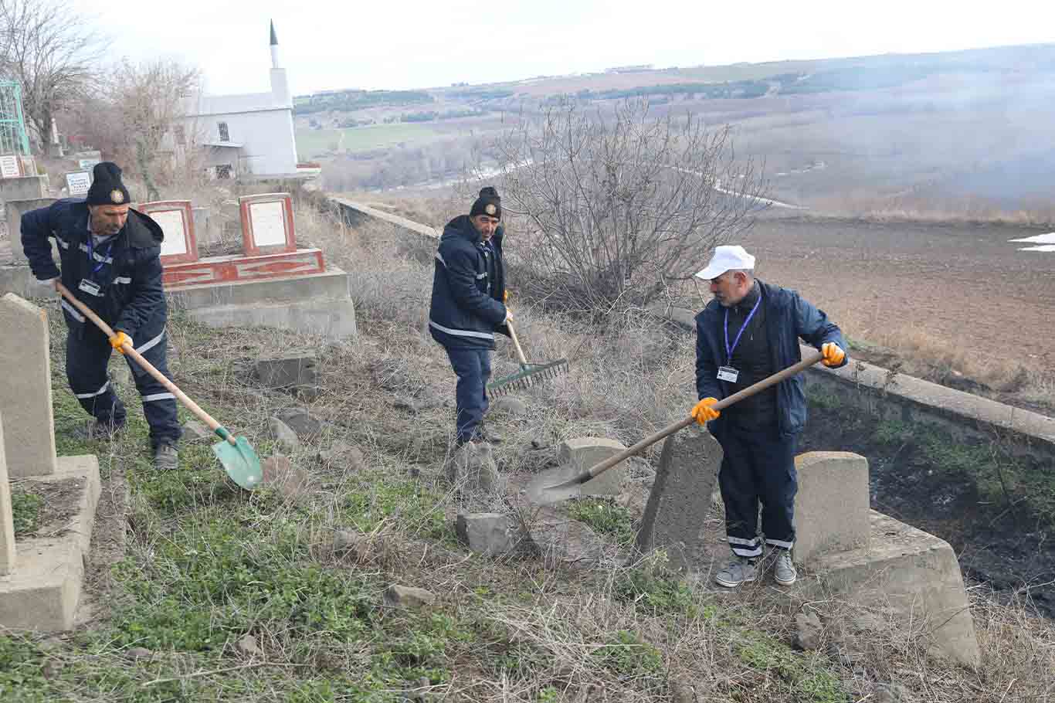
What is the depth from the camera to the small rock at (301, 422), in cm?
616.8
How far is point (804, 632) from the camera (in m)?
4.219
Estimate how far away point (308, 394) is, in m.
7.156
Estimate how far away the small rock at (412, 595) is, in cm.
376.0
